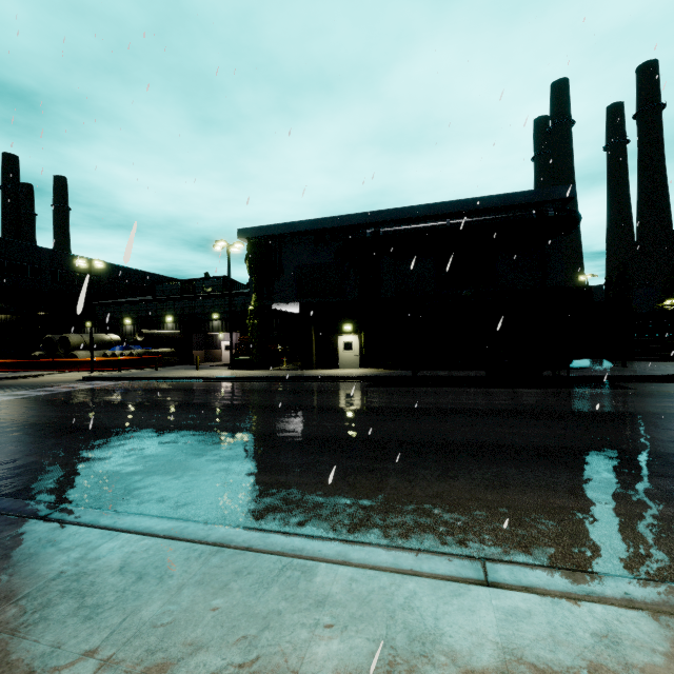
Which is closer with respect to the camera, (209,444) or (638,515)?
(638,515)

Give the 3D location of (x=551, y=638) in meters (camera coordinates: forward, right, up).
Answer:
(2.27, 1.44, -2.03)

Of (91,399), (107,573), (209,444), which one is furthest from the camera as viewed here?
(91,399)

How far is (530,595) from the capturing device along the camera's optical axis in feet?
8.71

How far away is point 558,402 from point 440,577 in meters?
10.7

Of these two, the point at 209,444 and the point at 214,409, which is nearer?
the point at 209,444

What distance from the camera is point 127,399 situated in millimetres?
14945

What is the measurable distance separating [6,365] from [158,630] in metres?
44.2

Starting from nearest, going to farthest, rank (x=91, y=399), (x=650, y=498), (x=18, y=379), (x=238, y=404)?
(x=650, y=498)
(x=238, y=404)
(x=91, y=399)
(x=18, y=379)

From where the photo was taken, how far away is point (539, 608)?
2529mm

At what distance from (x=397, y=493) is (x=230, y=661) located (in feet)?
10.8

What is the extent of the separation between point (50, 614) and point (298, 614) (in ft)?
6.36

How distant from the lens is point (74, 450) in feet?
25.4

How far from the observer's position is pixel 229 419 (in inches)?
408

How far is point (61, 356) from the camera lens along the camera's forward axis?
33.8 m

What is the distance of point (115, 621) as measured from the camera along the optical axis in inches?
99.4

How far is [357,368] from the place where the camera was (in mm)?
23984

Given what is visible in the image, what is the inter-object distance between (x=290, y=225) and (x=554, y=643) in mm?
24503

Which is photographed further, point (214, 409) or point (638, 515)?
point (214, 409)

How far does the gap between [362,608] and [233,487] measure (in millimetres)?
3464

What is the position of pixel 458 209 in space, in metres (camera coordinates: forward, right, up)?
(21.09, 7.61, 8.01)

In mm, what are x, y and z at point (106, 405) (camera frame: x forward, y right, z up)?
(13492, -9213, -2762)

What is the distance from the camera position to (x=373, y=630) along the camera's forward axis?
2.38 meters
